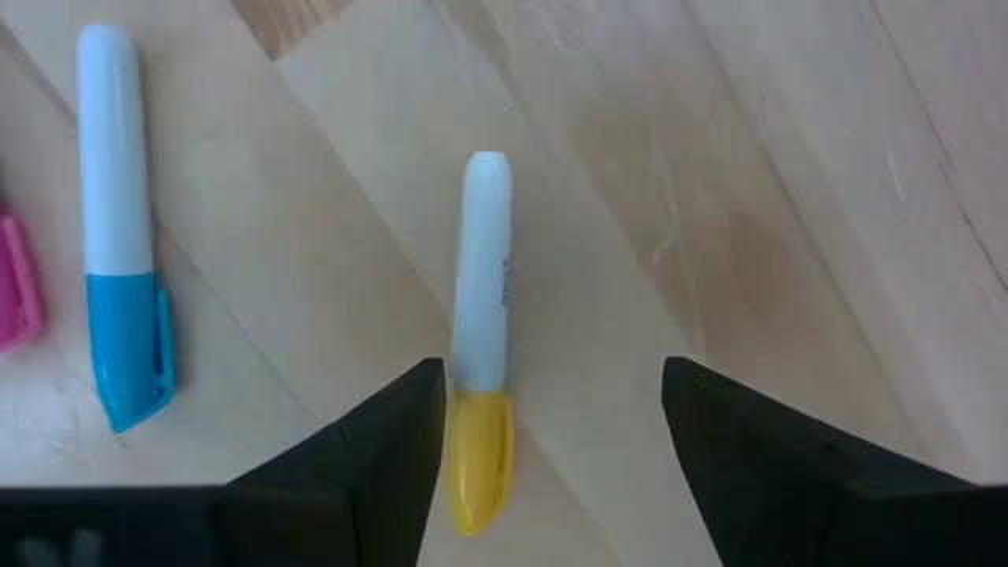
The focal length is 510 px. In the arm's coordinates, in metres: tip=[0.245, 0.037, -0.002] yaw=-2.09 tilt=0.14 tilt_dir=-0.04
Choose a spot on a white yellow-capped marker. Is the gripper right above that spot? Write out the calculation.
White yellow-capped marker: pixel (481, 337)
Spot straight below the gripper: (554, 357)
Offset right in the picture ≈ -0.016 m
Offset up in the picture ≈ 0.006 m
Picture right, in the arm's axes = (cos(yaw), sin(yaw)) = (cos(-2.09), sin(-2.09)) = (-0.496, -0.868)
Picture up, in the arm's axes = (-sin(yaw), cos(yaw)) = (0.868, -0.496)
Move = offset right × picture right + offset up × picture up = -0.016 × (-0.496, -0.868) + 0.006 × (0.868, -0.496) = (0.013, 0.011) m
Goal = tip + move = (0.245, 0.037) + (0.013, 0.011) = (0.258, 0.048) m
Length of the move = √(0.013² + 0.011²) = 0.017 m
Lined up (within 0.02 m)? 0.017 < 0.02, so yes
